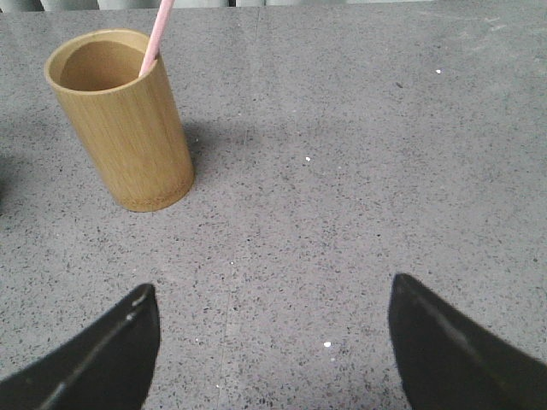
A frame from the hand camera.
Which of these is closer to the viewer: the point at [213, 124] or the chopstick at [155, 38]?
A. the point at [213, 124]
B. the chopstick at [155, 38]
B
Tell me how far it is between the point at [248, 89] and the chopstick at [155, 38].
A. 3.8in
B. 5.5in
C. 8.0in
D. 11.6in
C
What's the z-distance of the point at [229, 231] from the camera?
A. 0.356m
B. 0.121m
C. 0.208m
A
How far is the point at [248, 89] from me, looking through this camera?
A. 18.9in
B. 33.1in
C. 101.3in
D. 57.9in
A
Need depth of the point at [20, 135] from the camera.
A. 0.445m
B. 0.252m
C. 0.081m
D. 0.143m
A
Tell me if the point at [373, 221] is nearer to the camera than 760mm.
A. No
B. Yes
B
